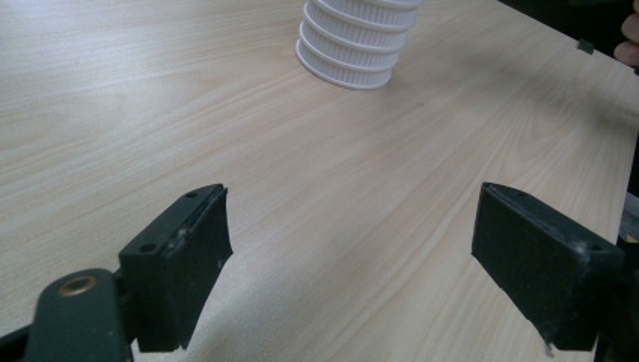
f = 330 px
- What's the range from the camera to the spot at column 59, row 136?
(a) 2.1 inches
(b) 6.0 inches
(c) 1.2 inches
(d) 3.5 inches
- b
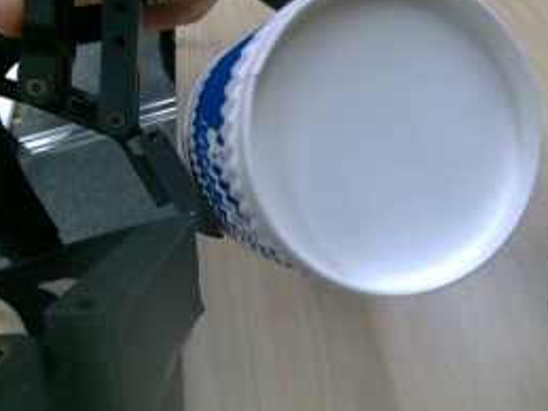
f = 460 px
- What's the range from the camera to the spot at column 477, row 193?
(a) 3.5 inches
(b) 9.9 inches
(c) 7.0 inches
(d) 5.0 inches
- a
